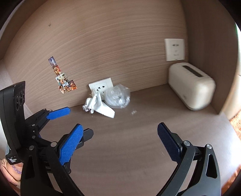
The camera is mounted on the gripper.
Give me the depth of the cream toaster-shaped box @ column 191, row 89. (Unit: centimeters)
19.3
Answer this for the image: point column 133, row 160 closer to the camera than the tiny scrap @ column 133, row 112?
Yep
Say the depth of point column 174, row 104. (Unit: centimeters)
26.8
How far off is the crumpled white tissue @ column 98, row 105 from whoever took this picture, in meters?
0.301
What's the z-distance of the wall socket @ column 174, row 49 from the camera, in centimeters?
25.7
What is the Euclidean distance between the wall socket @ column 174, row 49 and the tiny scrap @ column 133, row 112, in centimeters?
27.4
